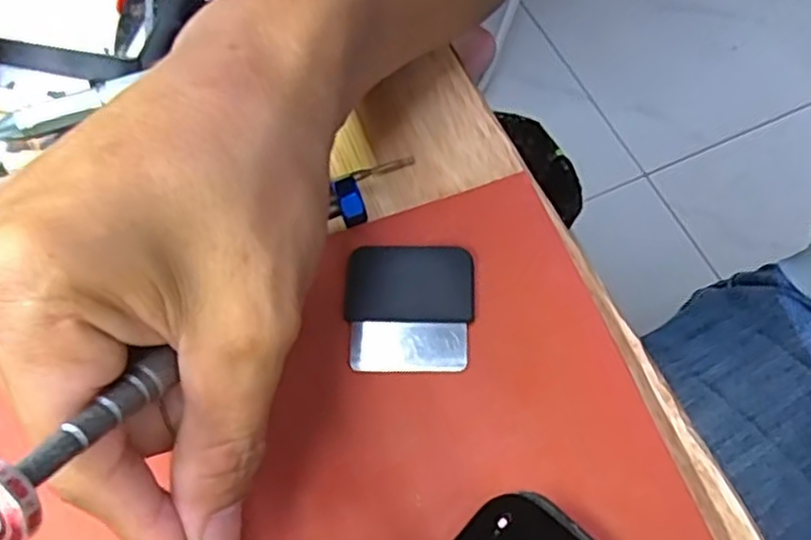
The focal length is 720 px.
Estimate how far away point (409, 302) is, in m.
0.224
